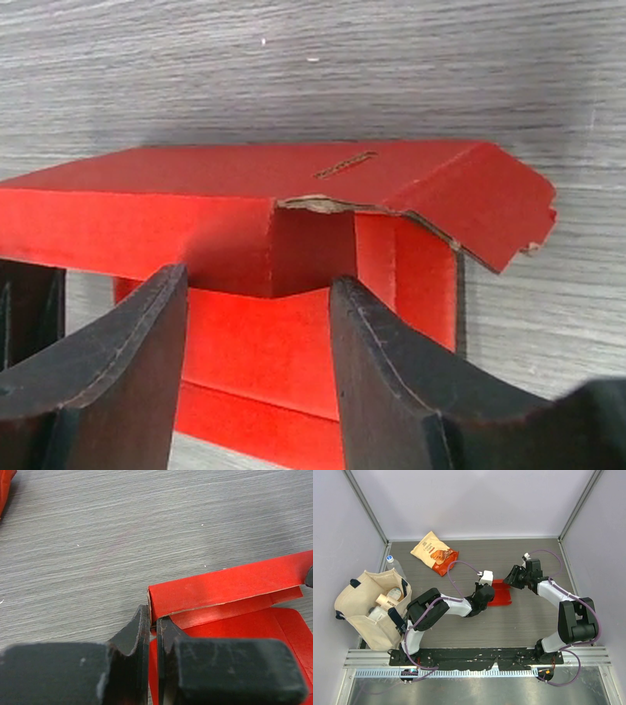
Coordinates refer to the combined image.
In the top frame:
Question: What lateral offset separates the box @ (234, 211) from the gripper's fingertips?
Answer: Left: 5 mm.

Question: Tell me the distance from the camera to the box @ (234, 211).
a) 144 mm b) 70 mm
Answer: a) 144 mm

